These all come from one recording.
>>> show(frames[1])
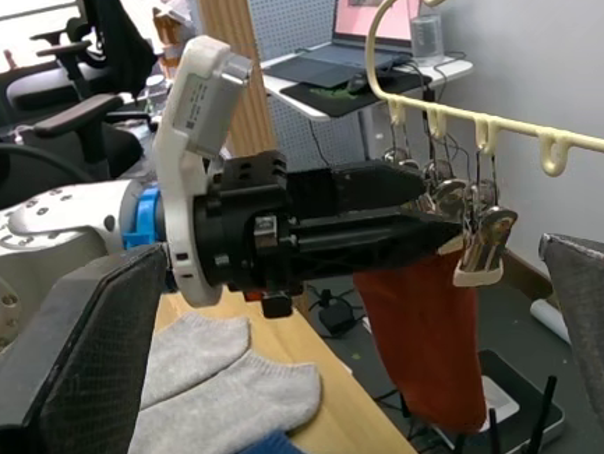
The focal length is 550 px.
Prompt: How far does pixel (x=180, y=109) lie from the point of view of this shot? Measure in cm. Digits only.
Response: 22.2

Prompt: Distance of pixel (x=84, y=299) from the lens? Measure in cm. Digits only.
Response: 7.6

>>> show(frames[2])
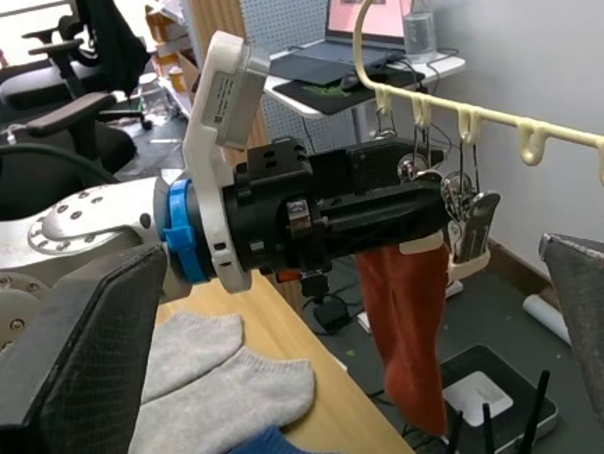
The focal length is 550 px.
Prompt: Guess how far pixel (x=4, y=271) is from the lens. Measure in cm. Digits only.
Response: 23.5

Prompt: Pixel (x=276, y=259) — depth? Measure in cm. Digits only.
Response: 25.3

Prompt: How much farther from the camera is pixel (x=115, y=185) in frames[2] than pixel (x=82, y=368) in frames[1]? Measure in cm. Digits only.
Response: 20.3

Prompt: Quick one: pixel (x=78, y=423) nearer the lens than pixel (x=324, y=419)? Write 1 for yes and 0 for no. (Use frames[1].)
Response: 1

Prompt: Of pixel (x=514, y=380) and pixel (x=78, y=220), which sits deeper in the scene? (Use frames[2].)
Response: pixel (x=514, y=380)

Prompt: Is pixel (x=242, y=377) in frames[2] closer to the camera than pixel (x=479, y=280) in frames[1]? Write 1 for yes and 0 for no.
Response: 0

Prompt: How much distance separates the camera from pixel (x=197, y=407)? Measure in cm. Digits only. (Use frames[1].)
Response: 43.8

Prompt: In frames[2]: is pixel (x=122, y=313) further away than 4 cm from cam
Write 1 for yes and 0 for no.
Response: 1

